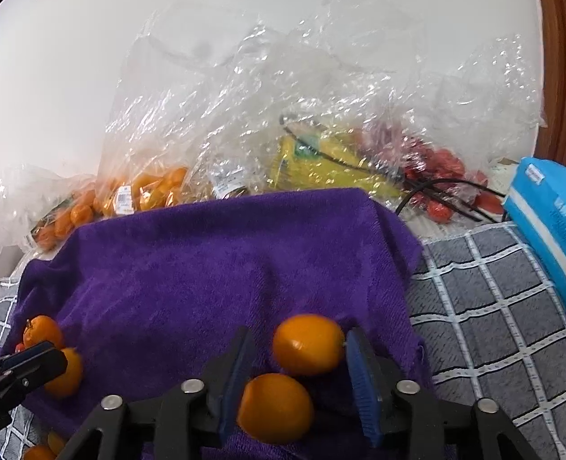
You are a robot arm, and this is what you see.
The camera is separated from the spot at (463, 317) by 0.142 m.
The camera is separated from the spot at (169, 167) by 0.322 m.
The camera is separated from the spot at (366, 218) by 0.182 m.
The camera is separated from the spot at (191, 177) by 0.304 m.
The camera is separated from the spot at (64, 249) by 0.248 m.
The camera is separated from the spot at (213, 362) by 0.087 m.
